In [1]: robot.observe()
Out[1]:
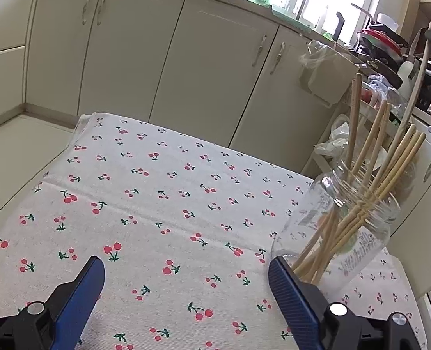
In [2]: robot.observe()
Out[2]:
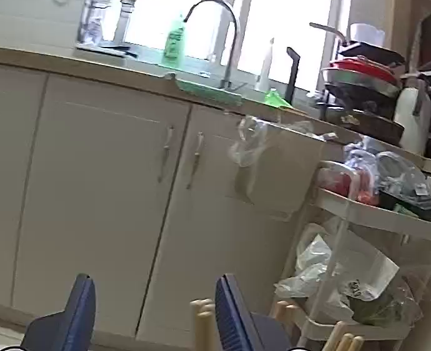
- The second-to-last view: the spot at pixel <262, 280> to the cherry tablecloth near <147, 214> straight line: 0.120 m
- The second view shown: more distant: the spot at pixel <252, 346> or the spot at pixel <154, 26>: The spot at pixel <154, 26>
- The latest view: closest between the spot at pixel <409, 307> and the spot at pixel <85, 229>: The spot at pixel <409, 307>
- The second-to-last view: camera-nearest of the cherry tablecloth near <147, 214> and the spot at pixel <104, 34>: The cherry tablecloth near <147, 214>
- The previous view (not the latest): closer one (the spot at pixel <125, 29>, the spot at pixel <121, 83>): The spot at pixel <125, 29>
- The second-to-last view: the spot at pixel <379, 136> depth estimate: 0.174 m
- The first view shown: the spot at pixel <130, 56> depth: 0.872 m
